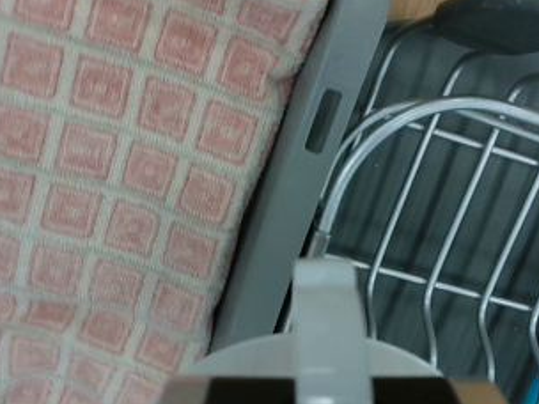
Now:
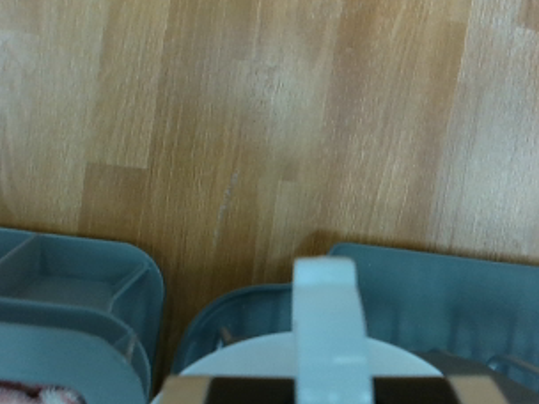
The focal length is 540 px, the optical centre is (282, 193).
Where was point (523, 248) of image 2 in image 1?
out of view
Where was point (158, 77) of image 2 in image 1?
out of view
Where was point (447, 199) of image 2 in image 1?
out of view
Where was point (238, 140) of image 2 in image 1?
out of view
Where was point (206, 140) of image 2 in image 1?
out of view
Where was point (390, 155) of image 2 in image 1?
out of view
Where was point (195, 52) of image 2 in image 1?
out of view
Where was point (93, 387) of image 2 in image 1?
out of view
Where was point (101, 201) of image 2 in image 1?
out of view
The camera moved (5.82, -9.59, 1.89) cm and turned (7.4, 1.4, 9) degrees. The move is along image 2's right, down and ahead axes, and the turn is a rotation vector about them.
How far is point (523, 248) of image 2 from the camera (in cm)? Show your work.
Match in image 1: out of view, so can't triangulate
Estimated depth ≈ 29.7 cm
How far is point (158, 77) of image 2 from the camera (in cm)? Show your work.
Match in image 1: out of view, so can't triangulate
Estimated depth ≈ 25.6 cm
